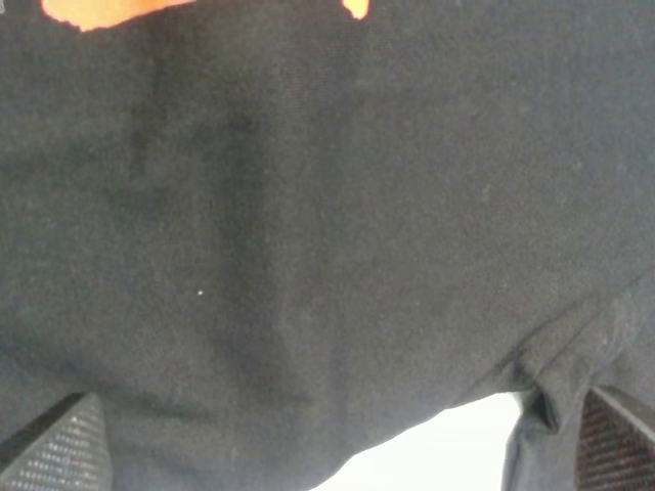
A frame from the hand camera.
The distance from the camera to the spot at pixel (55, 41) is fourteen centimetres.
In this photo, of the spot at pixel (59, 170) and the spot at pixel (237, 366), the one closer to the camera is the spot at pixel (59, 170).
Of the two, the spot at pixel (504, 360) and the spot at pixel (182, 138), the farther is the spot at pixel (504, 360).
